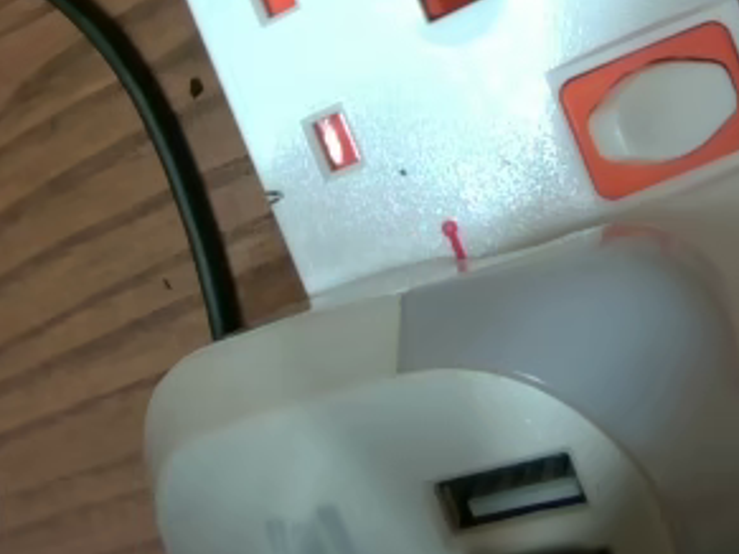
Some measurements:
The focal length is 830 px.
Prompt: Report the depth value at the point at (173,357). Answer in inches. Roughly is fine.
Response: The point at (173,357) sits about 6 in away.

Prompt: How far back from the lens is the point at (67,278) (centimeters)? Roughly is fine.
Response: 16 cm from the camera.

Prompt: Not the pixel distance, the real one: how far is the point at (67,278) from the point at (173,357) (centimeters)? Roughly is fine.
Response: approx 3 cm

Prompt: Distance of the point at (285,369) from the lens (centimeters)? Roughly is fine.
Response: 9 cm, roughly.

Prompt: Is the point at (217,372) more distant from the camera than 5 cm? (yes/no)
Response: yes

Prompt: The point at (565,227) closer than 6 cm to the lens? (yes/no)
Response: no

